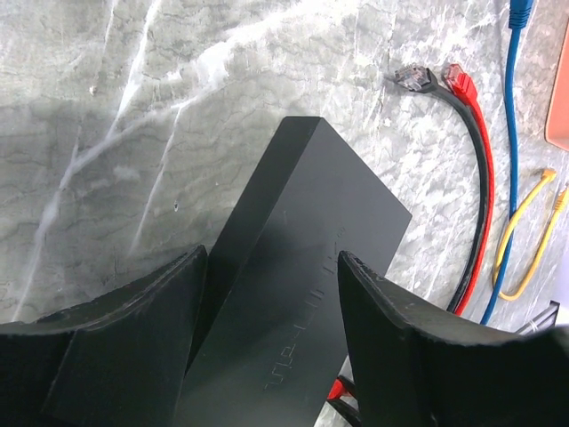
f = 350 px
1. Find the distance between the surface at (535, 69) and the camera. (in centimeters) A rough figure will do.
The camera is 35 cm from the surface at (535, 69).
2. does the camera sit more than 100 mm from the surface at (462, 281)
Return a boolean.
True
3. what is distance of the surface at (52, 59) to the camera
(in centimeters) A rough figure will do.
That's 11 cm.
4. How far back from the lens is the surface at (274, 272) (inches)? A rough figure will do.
It's about 6 in away.
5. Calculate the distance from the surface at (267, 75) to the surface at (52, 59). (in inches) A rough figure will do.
The distance is about 3 in.
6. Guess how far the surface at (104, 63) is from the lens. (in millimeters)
The depth is 115 mm.
